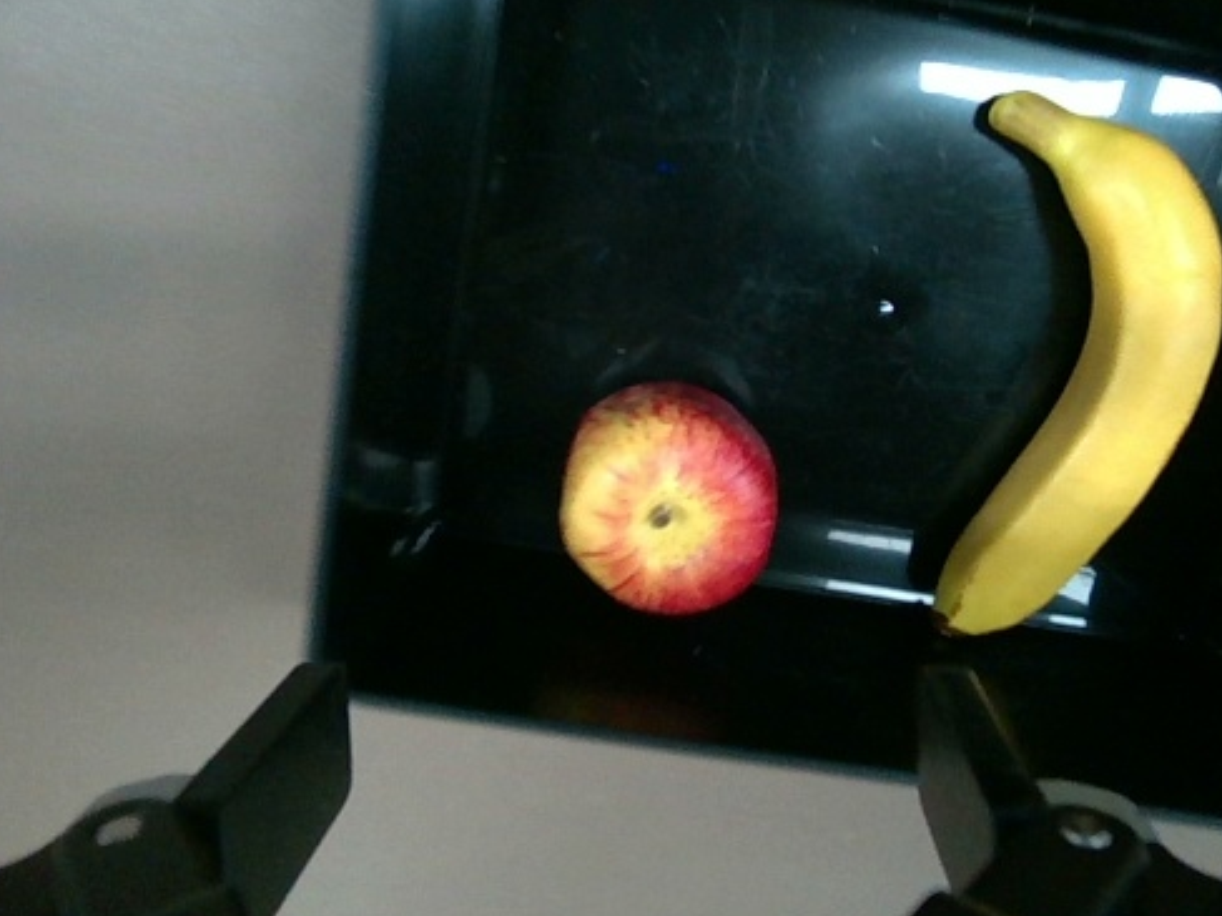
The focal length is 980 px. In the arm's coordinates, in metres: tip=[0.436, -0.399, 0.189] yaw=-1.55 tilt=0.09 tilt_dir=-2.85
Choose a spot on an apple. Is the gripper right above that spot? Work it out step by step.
Apple: at (668, 505)
Going straight down, the gripper lands at: (650, 485)
Gap right in the image ≈ 0.005 m
Gap up in the image ≈ -0.006 m
Image right, in the arm's axes = (cos(yaw), sin(yaw)) = (cos(-1.55), sin(-1.55)) = (0.021, -1.000)
Image up, in the arm's axes = (-sin(yaw), cos(yaw)) = (1.000, 0.021)
Move = gap right × image right + gap up × image up = 0.005 × (0.021, -1.000) + (-0.006) × (1.000, 0.021) = (-0.006, -0.005) m
New position = tip + move = (0.436, -0.399) + (-0.006, -0.005) = (0.430, -0.404) m
Length of the move = √((-0.006)² + (-0.005)²) = 0.008 m
Lined up (within 0.02 m)? 0.008 < 0.02, so yes
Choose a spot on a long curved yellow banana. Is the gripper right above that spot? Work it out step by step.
Long curved yellow banana: at (1120, 417)
Going straight down, the gripper lands at: (650, 485)
Gap right in the image ≈ 0.151 m
Gap up in the image ≈ 0.012 m
Image right, in the arm's axes = (cos(yaw), sin(yaw)) = (cos(-1.55), sin(-1.55)) = (0.021, -1.000)
Image up, in the arm's axes = (-sin(yaw), cos(yaw)) = (1.000, 0.021)
Move = gap right × image right + gap up × image up = 0.151 × (0.021, -1.000) + 0.012 × (1.000, 0.021) = (0.015, -0.151) m
New position = tip + move = (0.436, -0.399) + (0.015, -0.151) = (0.451, -0.550) m
Length of the move = √(0.015² + (-0.151)²) = 0.152 m
Lined up (within 0.02 m)? 0.152 ≥ 0.02, so no
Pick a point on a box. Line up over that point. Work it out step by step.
Box: at (691, 56)
Going straight down, the gripper lands at: (650, 485)
Gap right in the image ≈ 0.016 m
Gap up in the image ≈ 0.132 m
Image right, in the arm's axes = (cos(yaw), sin(yaw)) = (cos(-1.55), sin(-1.55)) = (0.021, -1.000)
Image up, in the arm's axes = (-sin(yaw), cos(yaw)) = (1.000, 0.021)
Move = gap right × image right + gap up × image up = 0.016 × (0.021, -1.000) + 0.132 × (1.000, 0.021) = (0.132, -0.013) m
New position = tip + move = (0.436, -0.399) + (0.132, -0.013) = (0.568, -0.412) m
Length of the move = √(0.132² + (-0.013)²) = 0.133 m
Lined up to begin with (within 0.02 m)? 0.133 ≥ 0.02, so no
